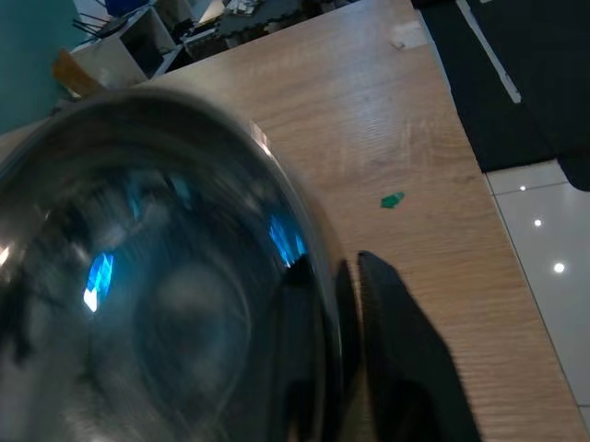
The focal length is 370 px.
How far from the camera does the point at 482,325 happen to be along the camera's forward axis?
0.140 m

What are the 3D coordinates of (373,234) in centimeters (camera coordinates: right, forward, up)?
(3.9, 18.9, -0.8)

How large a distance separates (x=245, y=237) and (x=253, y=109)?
23.0cm

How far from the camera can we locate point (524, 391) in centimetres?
12.3

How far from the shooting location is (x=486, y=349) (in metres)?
0.134

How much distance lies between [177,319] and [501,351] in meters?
0.117

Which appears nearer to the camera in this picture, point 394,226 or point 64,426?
point 64,426

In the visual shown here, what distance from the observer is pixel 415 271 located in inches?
6.54

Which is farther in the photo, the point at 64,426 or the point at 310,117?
the point at 310,117

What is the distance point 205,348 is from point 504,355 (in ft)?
0.342

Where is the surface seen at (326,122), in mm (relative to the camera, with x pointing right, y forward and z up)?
(22, 274, 69)

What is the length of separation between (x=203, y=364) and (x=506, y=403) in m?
0.101

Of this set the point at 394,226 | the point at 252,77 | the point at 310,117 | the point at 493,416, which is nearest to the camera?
the point at 493,416

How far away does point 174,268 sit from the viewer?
14.2 cm

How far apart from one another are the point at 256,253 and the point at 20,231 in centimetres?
10.2

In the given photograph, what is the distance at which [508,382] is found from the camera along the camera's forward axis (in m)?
0.125

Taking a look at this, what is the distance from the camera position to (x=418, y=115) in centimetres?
24.2

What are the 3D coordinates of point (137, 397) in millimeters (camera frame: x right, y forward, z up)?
(-55, 130, -63)

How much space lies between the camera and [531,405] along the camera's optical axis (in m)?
0.120

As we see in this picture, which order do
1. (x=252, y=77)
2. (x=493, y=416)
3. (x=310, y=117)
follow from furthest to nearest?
1. (x=252, y=77)
2. (x=310, y=117)
3. (x=493, y=416)

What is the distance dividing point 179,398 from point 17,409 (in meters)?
0.069

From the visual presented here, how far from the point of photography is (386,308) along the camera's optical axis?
73 mm

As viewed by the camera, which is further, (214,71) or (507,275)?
(214,71)
